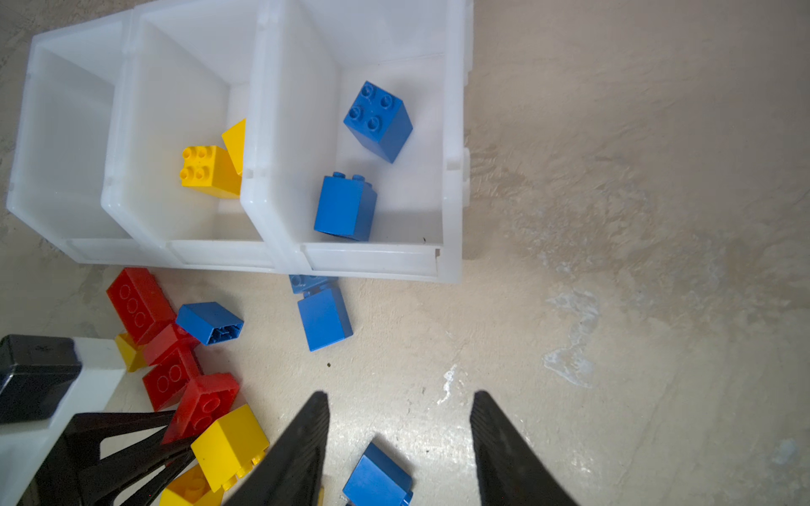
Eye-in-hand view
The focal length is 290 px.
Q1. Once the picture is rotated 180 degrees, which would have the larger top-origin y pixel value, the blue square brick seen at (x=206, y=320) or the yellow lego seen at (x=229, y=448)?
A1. The blue square brick.

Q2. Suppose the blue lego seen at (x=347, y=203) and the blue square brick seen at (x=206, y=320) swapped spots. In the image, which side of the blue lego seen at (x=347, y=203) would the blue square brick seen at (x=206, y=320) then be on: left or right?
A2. Right.

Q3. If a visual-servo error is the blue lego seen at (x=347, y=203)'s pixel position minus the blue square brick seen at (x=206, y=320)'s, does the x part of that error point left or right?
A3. Right.

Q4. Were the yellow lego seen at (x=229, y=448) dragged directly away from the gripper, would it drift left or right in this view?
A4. Left.

